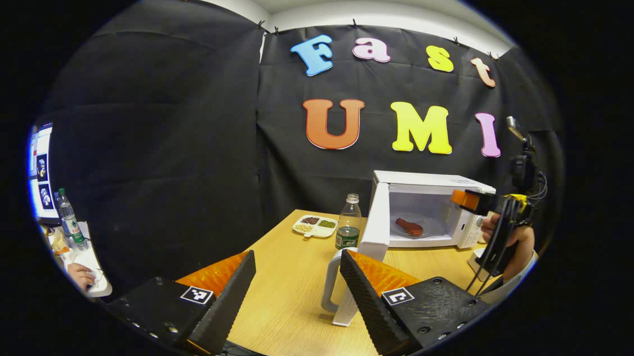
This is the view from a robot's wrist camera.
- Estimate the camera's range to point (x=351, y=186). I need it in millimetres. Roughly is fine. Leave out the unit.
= 872
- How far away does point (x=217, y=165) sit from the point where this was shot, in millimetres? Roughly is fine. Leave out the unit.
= 707
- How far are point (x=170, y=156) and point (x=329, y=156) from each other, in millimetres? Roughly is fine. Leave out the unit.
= 723
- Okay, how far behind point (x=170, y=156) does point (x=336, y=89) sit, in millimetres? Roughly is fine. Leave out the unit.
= 306
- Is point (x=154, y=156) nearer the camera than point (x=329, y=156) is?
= Yes.
